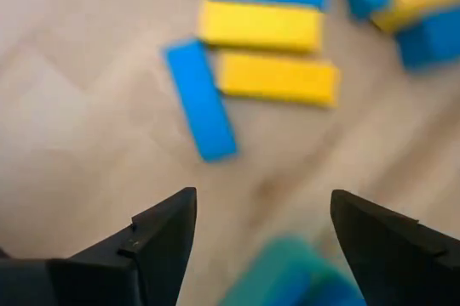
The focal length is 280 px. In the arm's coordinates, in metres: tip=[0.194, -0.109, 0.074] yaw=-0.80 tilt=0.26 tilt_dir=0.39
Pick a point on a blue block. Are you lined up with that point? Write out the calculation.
Blue block: pixel (209, 124)
Where the gripper would land: (240, 169)
Offset right in the image ~ -0.021 m
Offset up in the image ~ 0.032 m
Image right, in the arm's axes = (cos(yaw), sin(yaw)) = (cos(-0.80), sin(-0.80)) = (0.697, -0.717)
Image up, in the arm's axes = (-sin(yaw), cos(yaw)) = (0.717, 0.697)
Move = offset right * image right + offset up * image up = -0.021 * (0.697, -0.717) + 0.032 * (0.717, 0.697) = (0.008, 0.037) m
Goal = tip + move = (0.194, -0.109) + (0.008, 0.037) = (0.202, -0.072) m
Length of the move = sqrt(0.008**2 + 0.037**2) = 0.038 m
Lined up (within 0.02 m)? 0.038 >= 0.02, so no
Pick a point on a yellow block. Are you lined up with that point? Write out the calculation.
Yellow block: pixel (239, 25)
Where the gripper would land: (240, 169)
Offset right in the image ~ -0.002 m
Offset up in the image ~ 0.094 m
Image right, in the arm's axes = (cos(yaw), sin(yaw)) = (cos(-0.80), sin(-0.80)) = (0.697, -0.717)
Image up, in the arm's axes = (-sin(yaw), cos(yaw)) = (0.717, 0.697)
Move = offset right * image right + offset up * image up = -0.002 * (0.697, -0.717) + 0.094 * (0.717, 0.697) = (0.066, 0.067) m
Goal = tip + move = (0.194, -0.109) + (0.066, 0.067) = (0.260, -0.042) m
Length of the move = sqrt(0.066**2 + 0.067**2) = 0.094 m
Lined up (within 0.02 m)? 0.094 >= 0.02, so no
